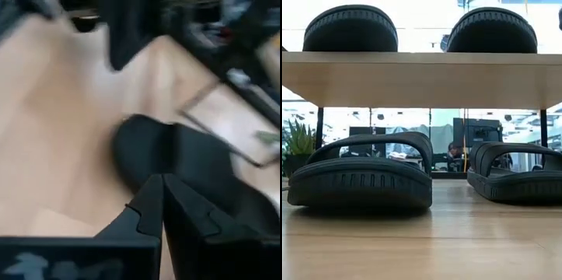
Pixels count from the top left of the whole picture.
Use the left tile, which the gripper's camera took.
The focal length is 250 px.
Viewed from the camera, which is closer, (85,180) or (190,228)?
(190,228)

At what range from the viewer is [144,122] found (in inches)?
11.33

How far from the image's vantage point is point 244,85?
2.077 ft

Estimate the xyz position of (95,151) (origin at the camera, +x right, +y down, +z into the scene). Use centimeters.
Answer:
(-4.2, 1.1, 23.8)

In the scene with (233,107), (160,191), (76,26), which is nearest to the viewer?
(160,191)

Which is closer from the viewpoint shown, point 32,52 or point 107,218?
point 107,218

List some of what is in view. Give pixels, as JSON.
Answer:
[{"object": "black slide", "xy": [198, 175]}]

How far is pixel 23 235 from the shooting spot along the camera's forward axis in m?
0.16

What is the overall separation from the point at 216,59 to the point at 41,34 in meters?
0.42

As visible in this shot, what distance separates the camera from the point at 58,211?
0.18 m

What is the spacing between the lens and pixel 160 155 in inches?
10.32

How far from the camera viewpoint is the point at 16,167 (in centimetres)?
18.2

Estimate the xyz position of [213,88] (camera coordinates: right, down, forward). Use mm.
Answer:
(154, -107, 534)

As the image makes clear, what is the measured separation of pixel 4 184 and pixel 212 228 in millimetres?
156

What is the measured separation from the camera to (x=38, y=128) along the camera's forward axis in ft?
0.70

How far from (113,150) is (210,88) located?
1.143ft

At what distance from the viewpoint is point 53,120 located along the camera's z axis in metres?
0.23

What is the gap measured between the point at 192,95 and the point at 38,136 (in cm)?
31.0
